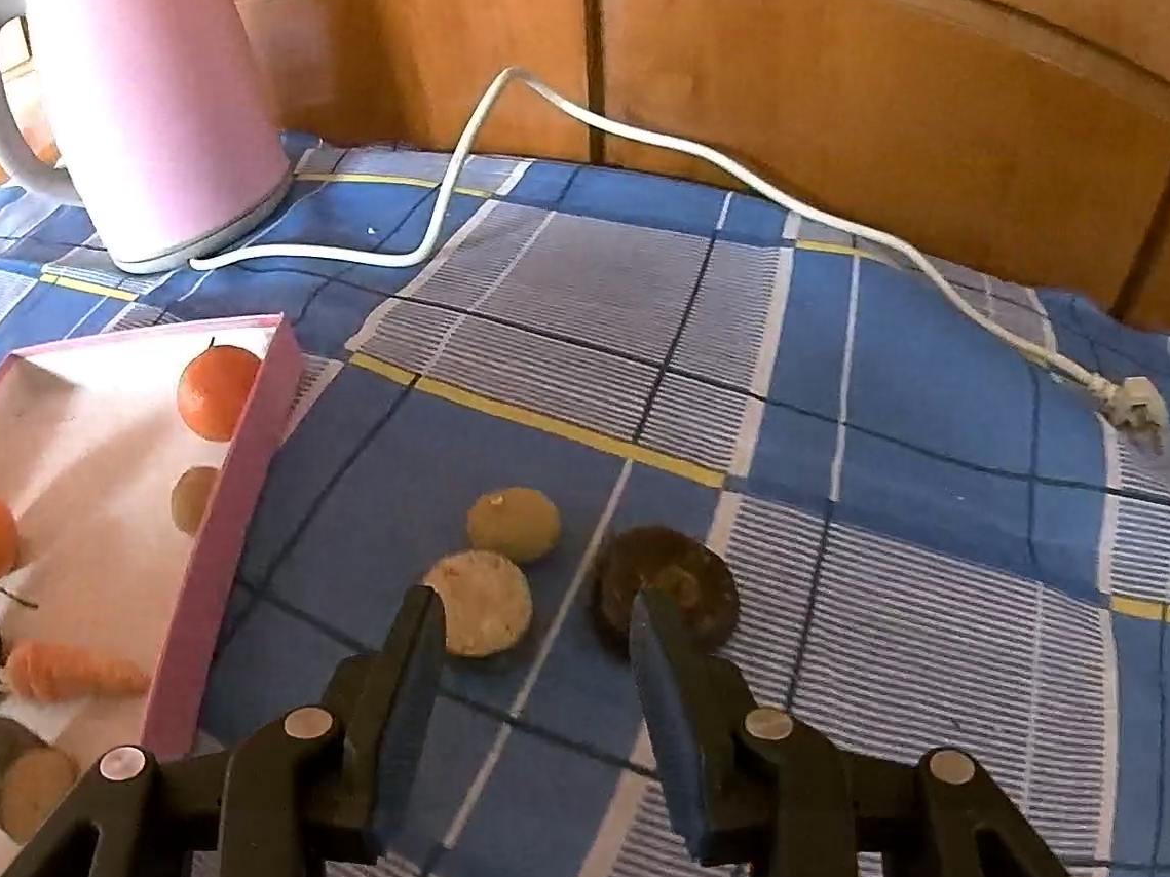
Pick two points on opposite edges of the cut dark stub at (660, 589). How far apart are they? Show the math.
Real size ≈ 4.2 cm
Opposite edges: (592, 595), (734, 583)
Size in the image = √((734 - 592)² + (595 - 583)²) = 143 px
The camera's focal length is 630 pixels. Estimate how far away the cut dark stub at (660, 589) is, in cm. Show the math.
Distance from the camera = focal length × real size / size in the image = 630 × 4.2 / 143 = 18.5 cm
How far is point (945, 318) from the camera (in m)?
0.246
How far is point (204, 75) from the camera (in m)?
0.285
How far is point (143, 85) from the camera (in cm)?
26.5
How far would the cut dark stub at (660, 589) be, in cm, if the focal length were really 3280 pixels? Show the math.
Distance from the camera = focal length × real size / size in the image = 3280 × 4.2 / 143 = 96.3 cm
